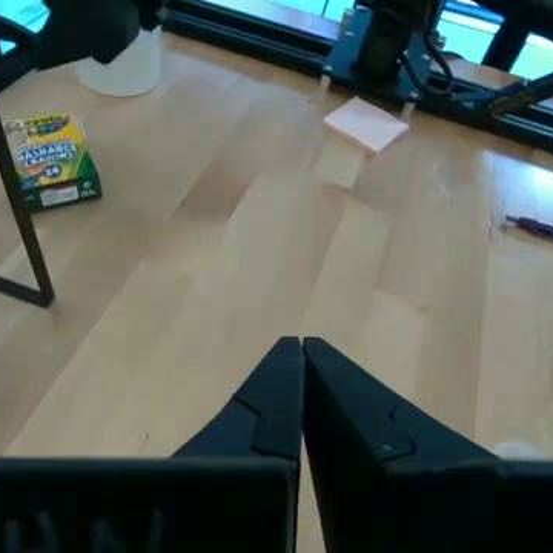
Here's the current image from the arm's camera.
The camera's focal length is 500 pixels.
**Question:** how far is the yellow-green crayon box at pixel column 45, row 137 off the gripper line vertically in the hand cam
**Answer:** About 2.5 cm up.

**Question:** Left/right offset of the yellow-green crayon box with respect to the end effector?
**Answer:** 19.9 cm to the left or so.

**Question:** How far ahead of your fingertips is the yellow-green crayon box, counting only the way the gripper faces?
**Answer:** Close to 36.7 cm.

